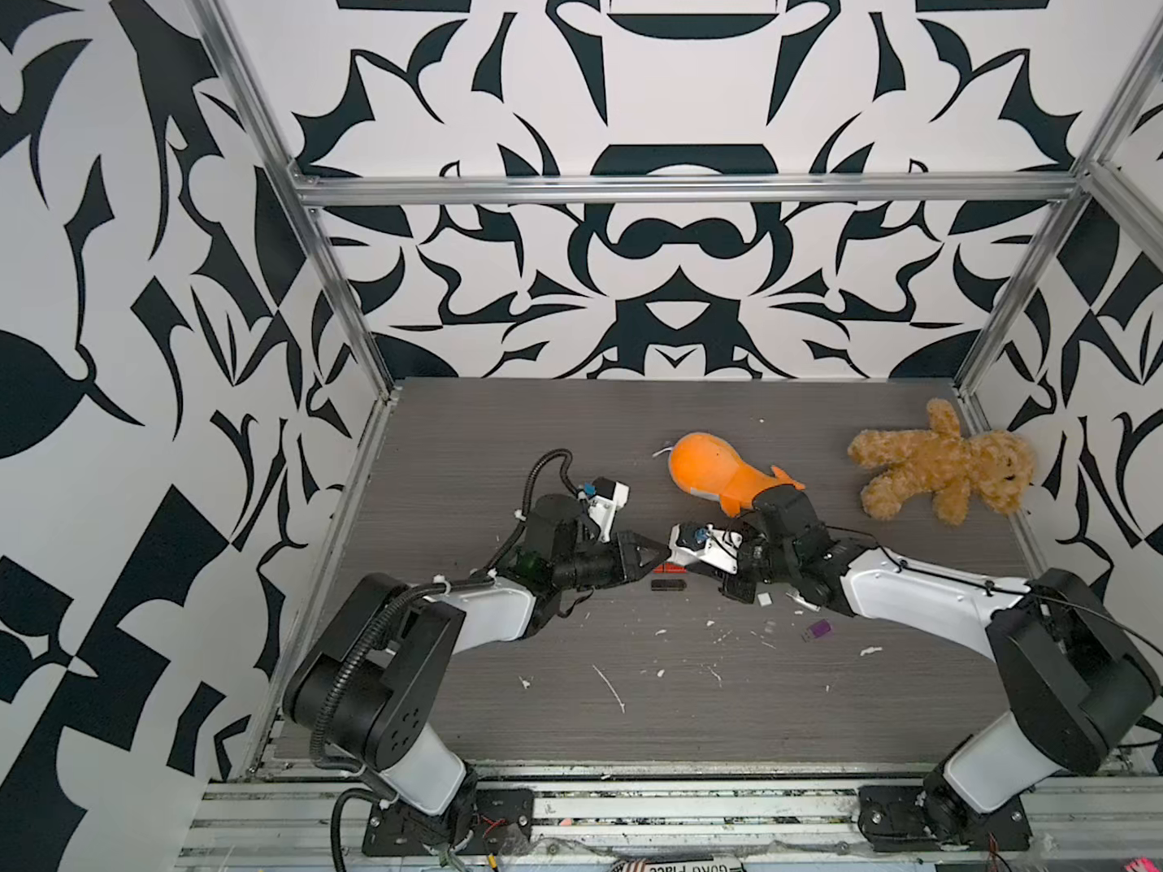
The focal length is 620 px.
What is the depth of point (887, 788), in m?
0.772
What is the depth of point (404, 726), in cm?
46.1
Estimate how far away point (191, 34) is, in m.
0.757
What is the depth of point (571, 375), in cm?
125.2
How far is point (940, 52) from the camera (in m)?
0.816
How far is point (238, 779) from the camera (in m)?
0.830
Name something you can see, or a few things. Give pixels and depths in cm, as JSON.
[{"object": "brown teddy bear", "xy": [993, 469], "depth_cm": 100.0}]
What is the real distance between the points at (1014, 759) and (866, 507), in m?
0.482
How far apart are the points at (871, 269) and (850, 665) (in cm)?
66.1
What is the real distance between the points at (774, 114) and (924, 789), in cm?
89.0
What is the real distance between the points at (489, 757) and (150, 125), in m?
0.850
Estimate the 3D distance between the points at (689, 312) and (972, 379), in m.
0.591
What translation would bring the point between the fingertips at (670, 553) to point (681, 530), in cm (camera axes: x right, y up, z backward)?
1.1, 4.7, 10.4
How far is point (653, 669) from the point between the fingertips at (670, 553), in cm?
16.6
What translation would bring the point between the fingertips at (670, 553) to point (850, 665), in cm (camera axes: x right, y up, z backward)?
25.7, -16.0, -0.5
